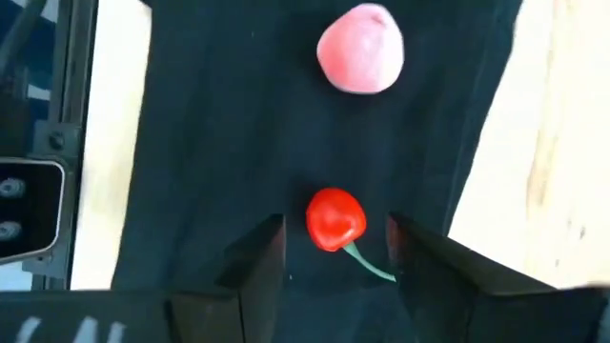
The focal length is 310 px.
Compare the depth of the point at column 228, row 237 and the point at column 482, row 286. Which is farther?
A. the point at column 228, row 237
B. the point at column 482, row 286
A
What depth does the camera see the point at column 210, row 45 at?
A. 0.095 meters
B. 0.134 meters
B
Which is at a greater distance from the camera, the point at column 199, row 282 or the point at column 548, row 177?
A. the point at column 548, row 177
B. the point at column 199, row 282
A
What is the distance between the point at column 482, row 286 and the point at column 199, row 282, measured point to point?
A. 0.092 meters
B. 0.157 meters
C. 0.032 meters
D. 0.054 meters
D
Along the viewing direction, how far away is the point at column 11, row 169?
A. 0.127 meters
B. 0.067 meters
A
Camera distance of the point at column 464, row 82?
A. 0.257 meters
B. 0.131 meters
B
